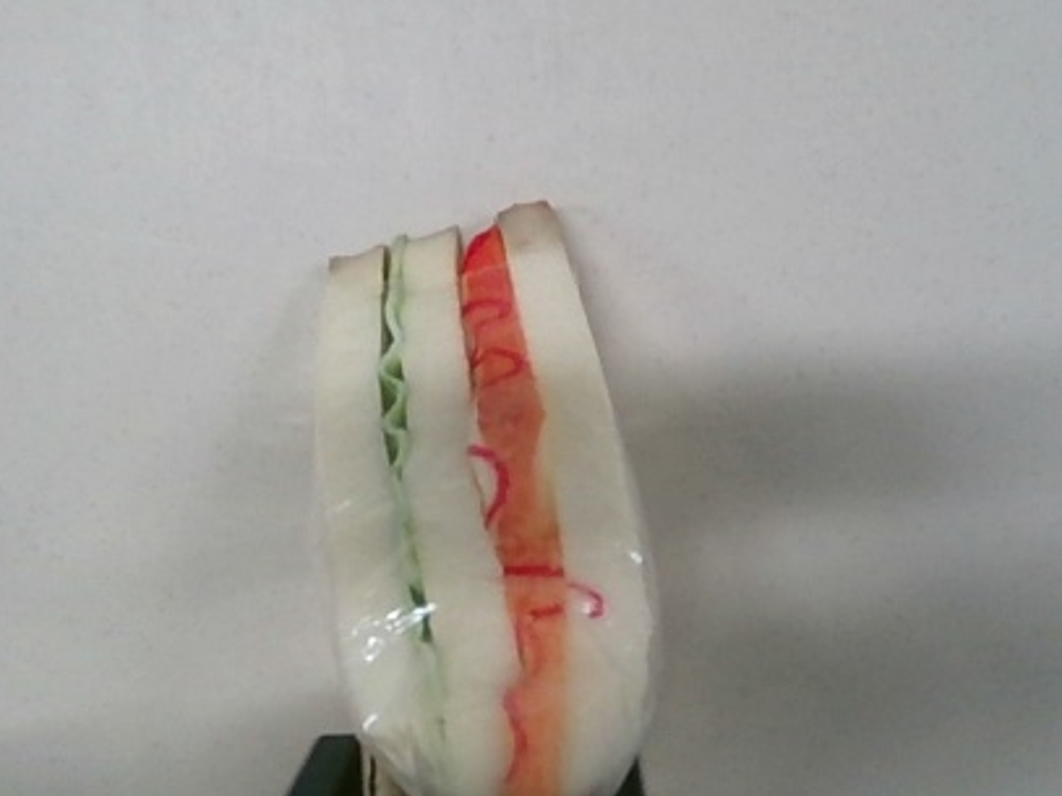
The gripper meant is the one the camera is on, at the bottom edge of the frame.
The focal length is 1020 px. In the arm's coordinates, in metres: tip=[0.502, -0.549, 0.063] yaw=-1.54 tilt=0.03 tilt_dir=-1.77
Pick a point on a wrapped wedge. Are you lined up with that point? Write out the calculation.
Wrapped wedge: pixel (484, 583)
Where the gripper would land: (480, 789)
Offset right in the image ≈ 0.002 m
Offset up in the image ≈ 0.040 m
Image right, in the arm's axes = (cos(yaw), sin(yaw)) = (cos(-1.54), sin(-1.54)) = (0.031, -1.000)
Image up, in the arm's axes = (-sin(yaw), cos(yaw)) = (1.000, 0.031)
Move = offset right * image right + offset up * image up = 0.002 * (0.031, -1.000) + 0.040 * (1.000, 0.031) = (0.040, -0.001) m
Target = tip + move = (0.502, -0.549) + (0.040, -0.001) = (0.542, -0.550) m
Distance to move = sqrt(0.040^2 + (-0.001)^2) = 0.040 m
Lined up (within 0.02 m)? 0.040 >= 0.02, so no
